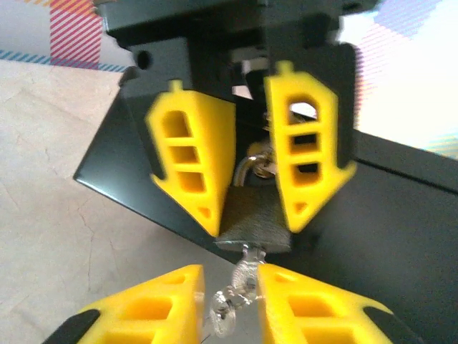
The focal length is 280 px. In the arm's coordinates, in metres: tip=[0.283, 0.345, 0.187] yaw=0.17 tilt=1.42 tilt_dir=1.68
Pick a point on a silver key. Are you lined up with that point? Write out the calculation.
Silver key: pixel (247, 269)
Going straight down, the gripper lands at: (215, 301)
Offset right in the image ≈ 0.010 m
Offset up in the image ≈ 0.012 m
Image right, in the arm's axes = (cos(yaw), sin(yaw)) = (cos(0.17), sin(0.17)) = (0.986, 0.169)
Image up, in the arm's axes = (-sin(yaw), cos(yaw)) = (-0.169, 0.986)
Move = offset right · image right + offset up · image up = 0.010 · (0.986, 0.169) + 0.012 · (-0.169, 0.986) = (0.008, 0.014) m
New position = tip + move = (0.283, 0.345) + (0.008, 0.014) = (0.291, 0.359) m
Length of the move = √(0.008² + 0.014²) = 0.016 m
Lined up (within 0.02 m)? 0.016 < 0.02, so yes
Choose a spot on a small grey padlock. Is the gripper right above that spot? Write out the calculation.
Small grey padlock: pixel (255, 209)
Going straight down, the gripper lands at: (215, 301)
Offset right in the image ≈ 0.009 m
Offset up in the image ≈ 0.031 m
Image right, in the arm's axes = (cos(yaw), sin(yaw)) = (cos(0.17), sin(0.17)) = (0.986, 0.169)
Image up, in the arm's axes = (-sin(yaw), cos(yaw)) = (-0.169, 0.986)
Move = offset right · image right + offset up · image up = 0.009 · (0.986, 0.169) + 0.031 · (-0.169, 0.986) = (0.004, 0.032) m
New position = tip + move = (0.283, 0.345) + (0.004, 0.032) = (0.287, 0.377) m
Length of the move = √(0.004² + 0.032²) = 0.032 m
Lined up (within 0.02 m)? 0.032 ≥ 0.02, so no
